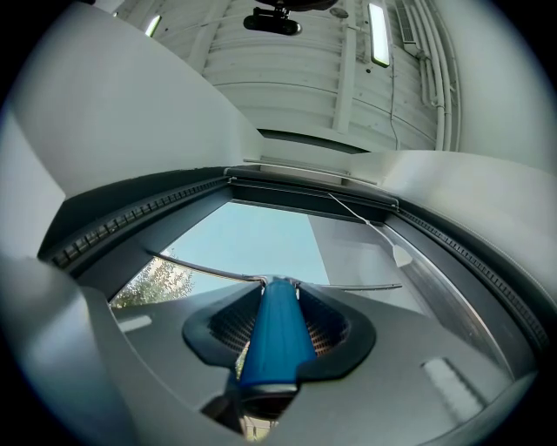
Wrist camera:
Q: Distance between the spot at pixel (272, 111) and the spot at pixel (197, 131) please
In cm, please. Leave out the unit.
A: 129.2
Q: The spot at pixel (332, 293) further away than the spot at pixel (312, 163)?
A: Nope.
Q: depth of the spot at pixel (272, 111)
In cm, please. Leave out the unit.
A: 116.8
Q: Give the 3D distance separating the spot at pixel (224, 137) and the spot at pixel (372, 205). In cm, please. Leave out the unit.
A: 58.3
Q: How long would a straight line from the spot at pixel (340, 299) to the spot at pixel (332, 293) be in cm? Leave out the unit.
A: 1.0
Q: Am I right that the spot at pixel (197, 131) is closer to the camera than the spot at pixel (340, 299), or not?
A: Nope.
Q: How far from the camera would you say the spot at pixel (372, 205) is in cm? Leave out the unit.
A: 42.3
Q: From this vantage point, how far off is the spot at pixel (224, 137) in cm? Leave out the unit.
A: 39.7
